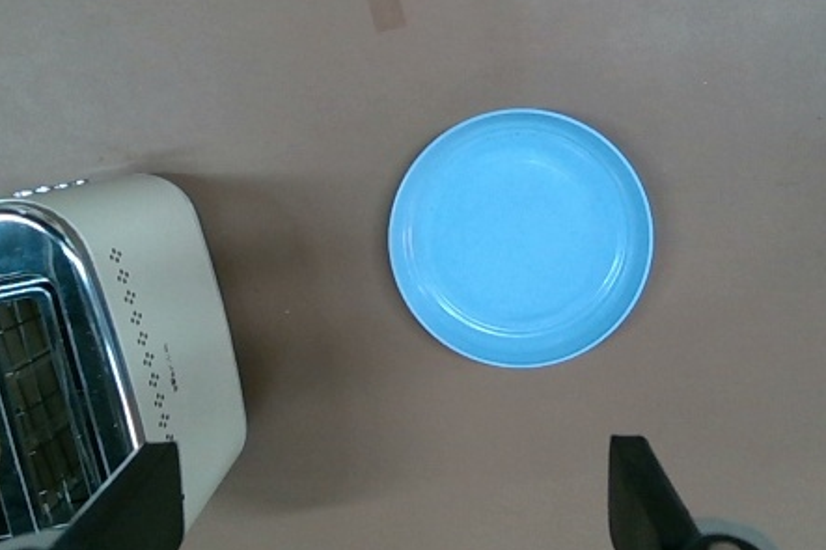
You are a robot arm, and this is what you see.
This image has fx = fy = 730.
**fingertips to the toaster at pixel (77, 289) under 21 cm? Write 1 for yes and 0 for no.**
0

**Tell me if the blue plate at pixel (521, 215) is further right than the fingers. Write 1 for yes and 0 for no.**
1

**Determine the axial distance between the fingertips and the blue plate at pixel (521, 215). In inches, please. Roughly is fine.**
The blue plate at pixel (521, 215): 16 in.

